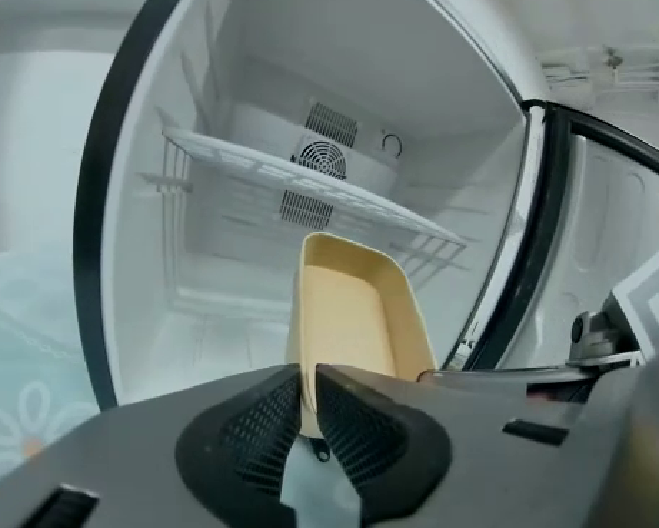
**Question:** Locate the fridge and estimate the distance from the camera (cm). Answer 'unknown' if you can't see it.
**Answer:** (x=229, y=75), 20.1 centimeters

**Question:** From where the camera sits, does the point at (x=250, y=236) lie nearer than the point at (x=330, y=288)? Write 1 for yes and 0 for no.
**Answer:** 0

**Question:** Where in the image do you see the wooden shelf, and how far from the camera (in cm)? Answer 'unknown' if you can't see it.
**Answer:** unknown

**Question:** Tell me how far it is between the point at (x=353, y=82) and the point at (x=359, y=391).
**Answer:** approximately 36.2 centimeters

